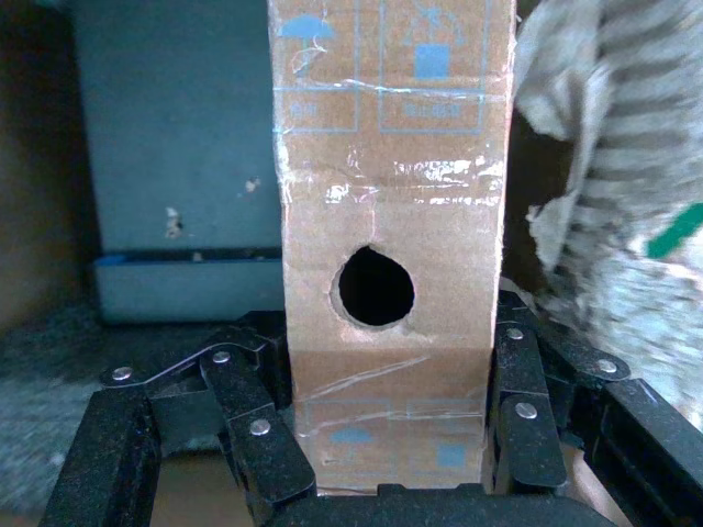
How far is the surface at column 71, row 92 to the cardboard box @ column 392, row 198 in inches? Leave out the unit. 10.3
How far is the surface at column 279, row 25 to the surface at column 431, row 317 in inches? Leave out the unit. 2.9
How far is the surface at column 275, row 293 to the surface at column 256, row 468 in inches? Leave out the unit. 8.3
